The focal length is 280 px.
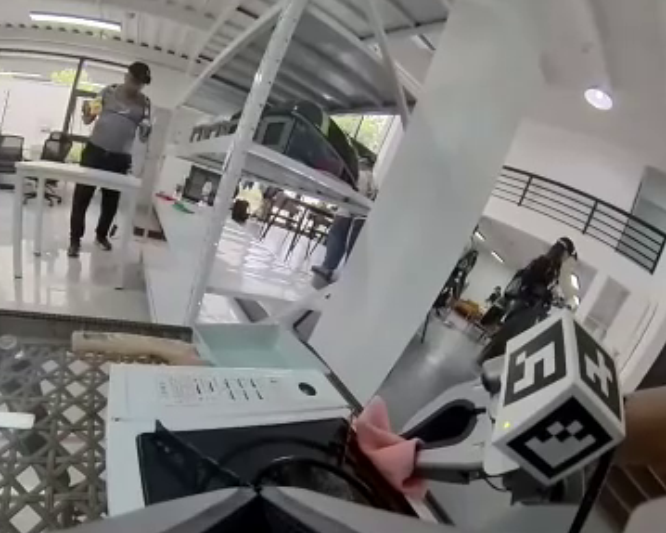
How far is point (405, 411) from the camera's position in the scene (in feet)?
5.772

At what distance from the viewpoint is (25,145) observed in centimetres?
268.0

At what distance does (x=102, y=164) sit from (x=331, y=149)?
2102mm

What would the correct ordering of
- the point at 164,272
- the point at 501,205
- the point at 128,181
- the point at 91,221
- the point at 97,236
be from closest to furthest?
the point at 128,181
the point at 164,272
the point at 97,236
the point at 91,221
the point at 501,205

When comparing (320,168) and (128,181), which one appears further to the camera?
(128,181)

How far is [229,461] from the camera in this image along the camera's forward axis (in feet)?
0.516

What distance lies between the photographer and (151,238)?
260.8cm

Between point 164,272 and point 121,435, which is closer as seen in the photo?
point 121,435

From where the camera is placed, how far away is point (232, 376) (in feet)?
0.835

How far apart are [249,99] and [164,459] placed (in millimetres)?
756

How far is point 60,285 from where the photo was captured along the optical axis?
1.308m

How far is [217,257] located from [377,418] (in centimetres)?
98.4

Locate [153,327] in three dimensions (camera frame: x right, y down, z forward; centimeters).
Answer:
(-29.8, 9.1, 39.6)

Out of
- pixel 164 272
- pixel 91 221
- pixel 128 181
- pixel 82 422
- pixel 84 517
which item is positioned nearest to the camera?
pixel 84 517

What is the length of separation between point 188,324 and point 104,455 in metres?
0.591

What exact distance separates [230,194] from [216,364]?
1.586ft

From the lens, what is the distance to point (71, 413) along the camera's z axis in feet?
0.614

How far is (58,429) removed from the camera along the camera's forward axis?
161 millimetres

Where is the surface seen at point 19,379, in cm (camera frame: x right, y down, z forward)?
(-36.1, 10.8, 17.7)

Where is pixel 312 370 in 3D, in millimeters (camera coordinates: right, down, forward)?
(-23, 133, 345)

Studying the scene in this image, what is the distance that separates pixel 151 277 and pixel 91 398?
1.796 meters

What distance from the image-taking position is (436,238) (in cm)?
83.5

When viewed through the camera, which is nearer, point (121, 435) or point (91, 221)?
point (121, 435)
